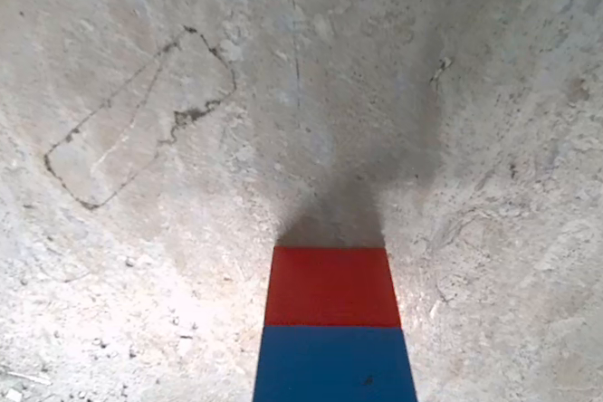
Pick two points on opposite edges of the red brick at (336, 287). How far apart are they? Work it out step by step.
Physical span ≈ 3.2 cm
Edges: (268, 286), (393, 288)
Span in pixels = √((393 - 268)² + (288 - 286)²) = 125 px
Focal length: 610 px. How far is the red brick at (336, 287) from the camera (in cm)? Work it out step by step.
Distance from the camera = focal length × physical span / span in pixels = 610 × 3.2 / 125 = 15.6 cm
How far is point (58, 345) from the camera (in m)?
0.181
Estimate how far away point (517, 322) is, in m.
0.186
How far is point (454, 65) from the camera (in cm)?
15.9
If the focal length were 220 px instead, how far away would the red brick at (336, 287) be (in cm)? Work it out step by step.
Distance from the camera = focal length × physical span / span in pixels = 220 × 3.2 / 125 = 5.6 cm
